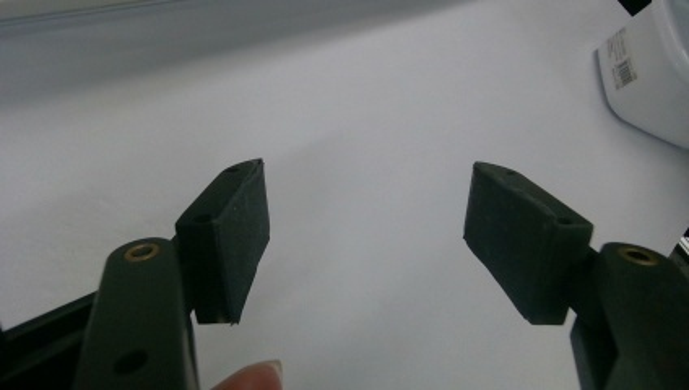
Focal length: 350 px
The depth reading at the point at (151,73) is 7.0 inches.
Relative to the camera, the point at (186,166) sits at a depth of 6.6 inches.
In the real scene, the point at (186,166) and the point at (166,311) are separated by 4.9 inches, point to point.
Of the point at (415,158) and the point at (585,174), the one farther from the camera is the point at (585,174).
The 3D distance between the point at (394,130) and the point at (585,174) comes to 6.8 inches.
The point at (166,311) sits 2.3 inches from the camera.
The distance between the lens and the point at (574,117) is 12.0 inches.
